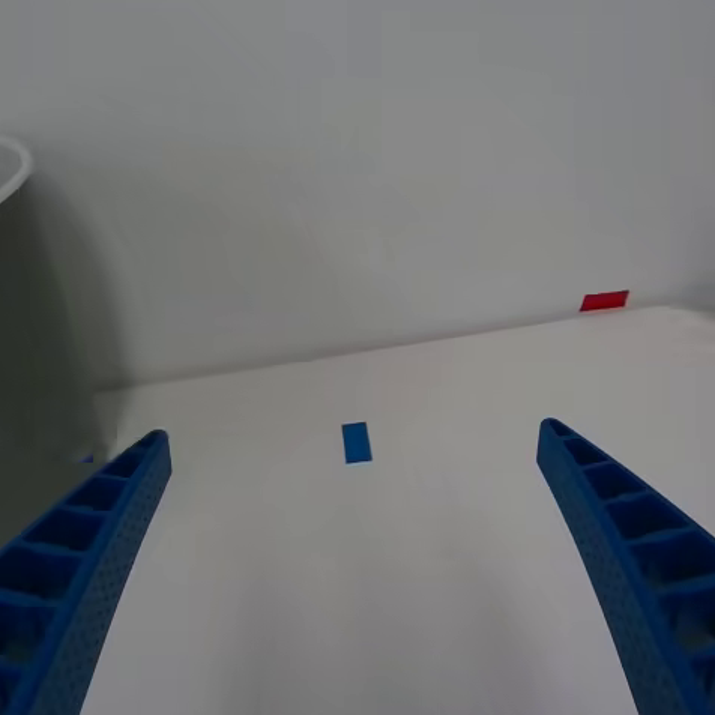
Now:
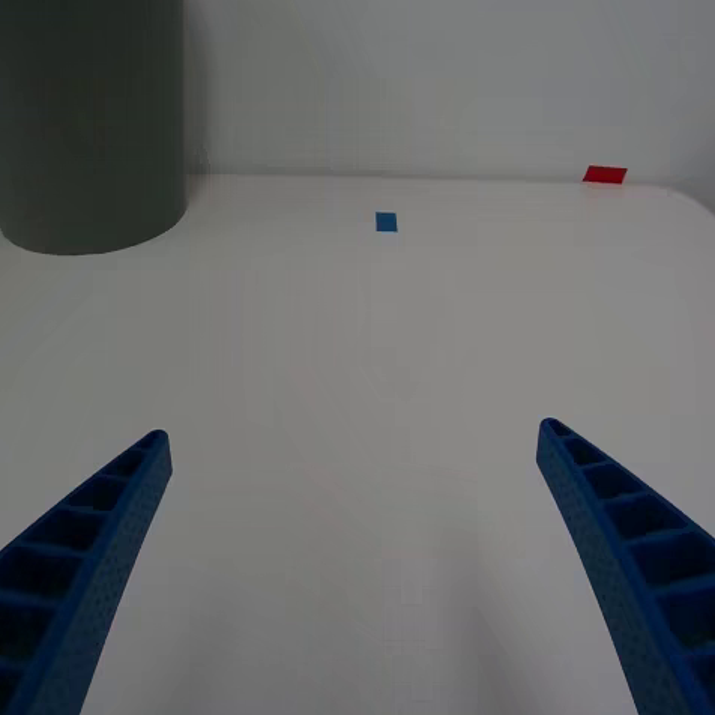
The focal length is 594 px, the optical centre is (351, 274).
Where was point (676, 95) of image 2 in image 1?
[676, 207]
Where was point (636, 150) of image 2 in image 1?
[637, 271]
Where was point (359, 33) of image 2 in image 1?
[286, 208]
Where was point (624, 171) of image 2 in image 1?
[625, 294]
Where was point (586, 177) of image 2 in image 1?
[584, 307]
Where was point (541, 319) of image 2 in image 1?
[576, 613]
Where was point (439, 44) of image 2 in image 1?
[386, 202]
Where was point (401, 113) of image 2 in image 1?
[354, 282]
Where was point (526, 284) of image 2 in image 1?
[545, 538]
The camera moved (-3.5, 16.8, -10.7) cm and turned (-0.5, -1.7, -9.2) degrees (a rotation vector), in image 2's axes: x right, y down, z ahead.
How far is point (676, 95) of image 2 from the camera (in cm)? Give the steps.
Match in image 1: (676, 207)
Lens distortion: small
Without the rotation = (676, 207) rotated by (0.5, 1.7, 9.2) degrees = (707, 256)
Shift in y = 256 - 95 = 161 px
Pixels from centre = 256 - 274 = -18 px
Depth = (focal length * move down - pixels from centre * move ahead) / shift = (594 * 16.8 - (-18) * (-10.7)) / 161 = (9979.2 - 192.6) / 161 = 9786.6 / 161 = 60.8 cm
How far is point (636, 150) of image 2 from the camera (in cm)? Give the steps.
Match in image 1: (637, 271)
Lens distortion: small
Without the rotation = (637, 271) rotated by (0.5, 1.7, 9.2) degrees = (656, 314)
Shift in y = 314 - 150 = 164 px
Pixels from centre = 314 - 274 = 40 px
Depth = (focal length * move down - pixels from centre * move ahead) / shift = (594 * 16.8 - 40 * (-10.7)) / 164 = (9979.2 - (-428)) / 164 = 10407.2 / 164 = 63.5 cm
